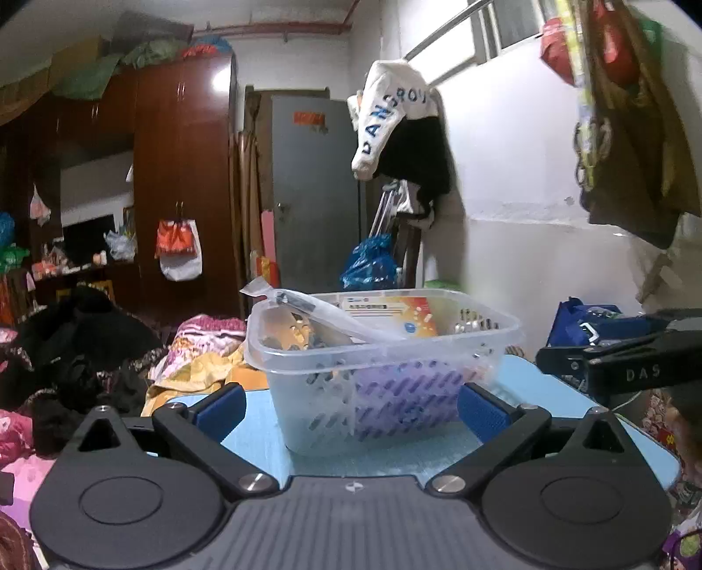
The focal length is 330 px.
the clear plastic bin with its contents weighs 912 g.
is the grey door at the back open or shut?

the grey door is shut.

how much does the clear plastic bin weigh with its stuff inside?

912 g

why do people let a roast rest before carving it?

resting lets the juices settle back into the meat so it stays moist when cut.

Distance from camera to the wardrobe near column 176, row 176: does it exceed 400 cm? Yes or no?

no

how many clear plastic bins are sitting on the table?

there is one clear plastic bin on the table.

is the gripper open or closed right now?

the gripper is open.

